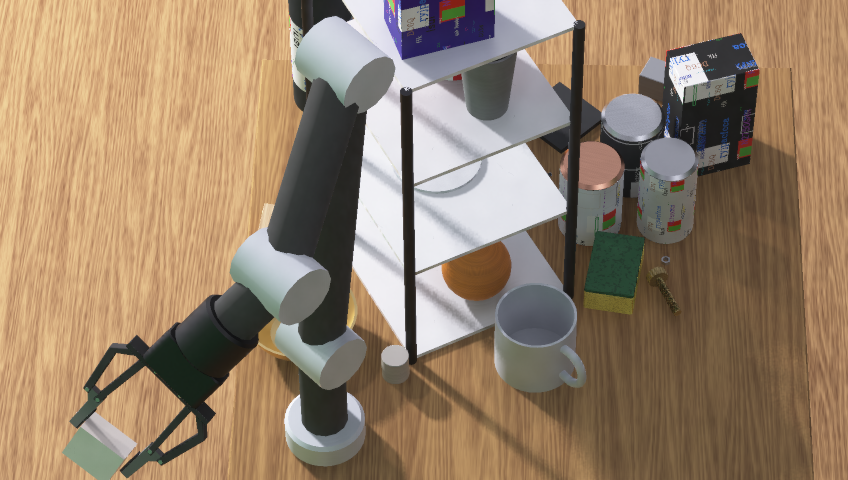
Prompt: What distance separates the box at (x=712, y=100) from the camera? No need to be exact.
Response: 3.8 m

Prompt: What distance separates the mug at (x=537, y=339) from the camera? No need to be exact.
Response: 3.7 m

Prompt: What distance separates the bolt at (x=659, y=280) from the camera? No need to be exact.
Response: 3.8 m

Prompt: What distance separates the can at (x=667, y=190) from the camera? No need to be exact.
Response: 3.7 m

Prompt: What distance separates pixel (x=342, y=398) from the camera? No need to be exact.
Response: 3.6 m

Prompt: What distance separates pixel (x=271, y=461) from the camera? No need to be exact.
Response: 3.6 m

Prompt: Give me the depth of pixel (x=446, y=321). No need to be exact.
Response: 3.8 m

